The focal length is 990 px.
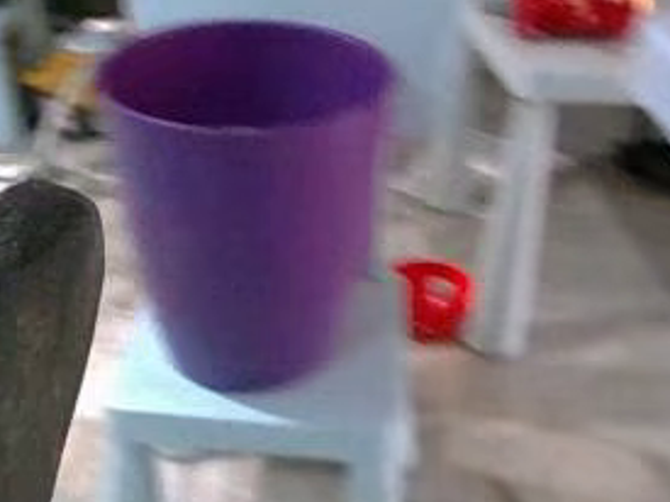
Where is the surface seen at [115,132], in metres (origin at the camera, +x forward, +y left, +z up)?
(0.854, 0.191, 0.103)

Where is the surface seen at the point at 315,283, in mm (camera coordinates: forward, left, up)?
(901, 18, -29)

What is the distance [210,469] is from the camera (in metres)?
1.287

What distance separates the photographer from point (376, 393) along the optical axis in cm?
97.5

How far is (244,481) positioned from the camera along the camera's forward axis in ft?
4.157

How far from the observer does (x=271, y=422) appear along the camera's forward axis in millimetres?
937

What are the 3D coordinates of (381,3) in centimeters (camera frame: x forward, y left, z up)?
(104.7, -5.0, 26.7)

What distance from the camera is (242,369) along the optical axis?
944mm

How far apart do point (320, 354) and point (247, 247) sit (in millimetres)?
168

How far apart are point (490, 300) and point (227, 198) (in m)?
0.703

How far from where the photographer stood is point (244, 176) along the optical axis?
830 mm

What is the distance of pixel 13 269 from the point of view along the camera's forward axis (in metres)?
0.078

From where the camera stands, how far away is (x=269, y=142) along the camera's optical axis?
0.819 metres

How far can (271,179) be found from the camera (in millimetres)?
834
